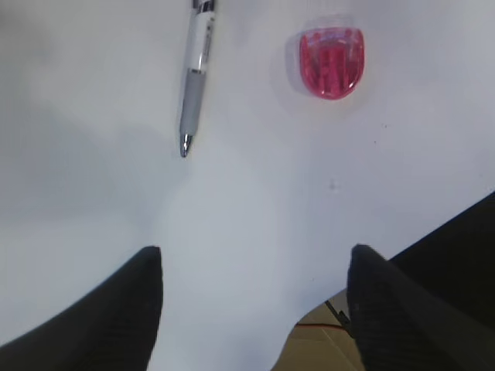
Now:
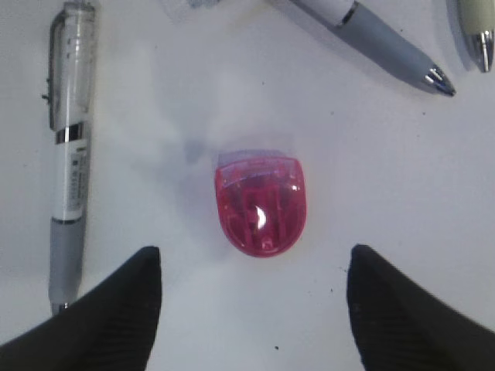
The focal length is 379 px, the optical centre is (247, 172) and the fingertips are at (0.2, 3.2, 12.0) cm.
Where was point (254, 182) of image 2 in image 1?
[327, 44]
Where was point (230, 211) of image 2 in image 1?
[309, 64]
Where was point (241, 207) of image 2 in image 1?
[317, 62]
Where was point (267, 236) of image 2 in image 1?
[335, 83]
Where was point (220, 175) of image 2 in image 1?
[303, 40]
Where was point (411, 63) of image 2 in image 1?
out of view
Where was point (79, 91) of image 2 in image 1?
out of view
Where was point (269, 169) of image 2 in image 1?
[338, 36]
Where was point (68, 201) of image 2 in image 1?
[202, 55]
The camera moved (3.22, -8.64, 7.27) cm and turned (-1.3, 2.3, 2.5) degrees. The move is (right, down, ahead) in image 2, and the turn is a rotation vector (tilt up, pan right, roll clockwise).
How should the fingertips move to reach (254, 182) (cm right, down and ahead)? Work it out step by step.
In image 1: (327, 44)
Lens distortion: small
With the camera's turn undone = (327, 44) rotated by (1.3, -2.3, -2.5) degrees = (306, 32)
Disparity in y = 32 - 182 = -150 px
Pixels from centre = 32 - 172 = -140 px
Depth = (focal length * move down - pixels from centre * move ahead) / disparity = (379 * (-8.64) - (-140) * 7.27) / (-150) = (-3274.56 - (-1017.8)) / (-150) = -2256.76 / (-150) = 15.0 cm
Right of the camera = (x - centre x) * depth / focal length = (254 - 247) * 15.0 / 379 = 0.3 cm
Down from the camera = (y - centre y) * depth / focal length = (182 - 172) * 15.0 / 379 = 0.4 cm
Offset = (right, down, depth) - fingertips = (0.3, 0.4, 15.0) - (0.2, 3.2, 12.0) = (0.1, -2.8, 3.0) cm
Between the fingers? no
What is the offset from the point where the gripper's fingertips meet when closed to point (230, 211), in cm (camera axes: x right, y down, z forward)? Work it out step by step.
In image 1: (309, 64)
Lens distortion: small
With the camera's turn undone = (309, 64) rotated by (1.3, -2.3, -2.5) degrees = (289, 53)
Disparity in y = 53 - 211 = -158 px
Pixels from centre = 53 - 172 = -119 px
Depth = (focal length * move down - pixels from centre * move ahead) / disparity = (379 * (-8.64) - (-119) * 7.27) / (-158) = (-3274.56 - (-865.13)) / (-158) = -2409.43 / (-158) = 15.2 cm
Right of the camera = (x - centre x) * depth / focal length = (230 - 247) * 15.2 / 379 = -0.7 cm
Down from the camera = (y - centre y) * depth / focal length = (211 - 172) * 15.2 / 379 = 1.6 cm
Offset = (right, down, depth) - fingertips = (-0.7, 1.6, 15.2) - (0.2, 3.2, 12.0) = (-0.9, -1.6, 3.2) cm
Between the fingers? no
